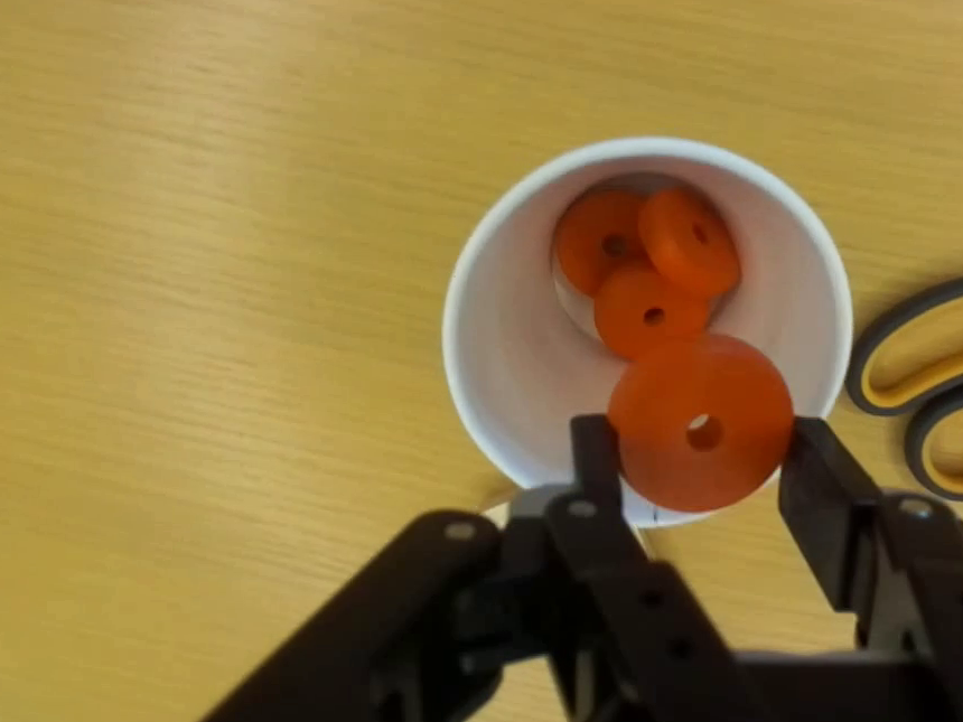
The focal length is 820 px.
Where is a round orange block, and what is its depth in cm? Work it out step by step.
Position in the image: (700, 402)
Edges: (681, 341), (726, 506)
Apparent size = √((726 - 681)² + (506 - 341)²) = 171 px
Real size ≈ 3.6 cm
Depth = focal length · real size / apparent size = 820 · 3.6 / 171 = 17.3 cm
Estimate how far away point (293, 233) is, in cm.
29.3
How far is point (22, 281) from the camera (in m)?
0.309
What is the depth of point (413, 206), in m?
0.285
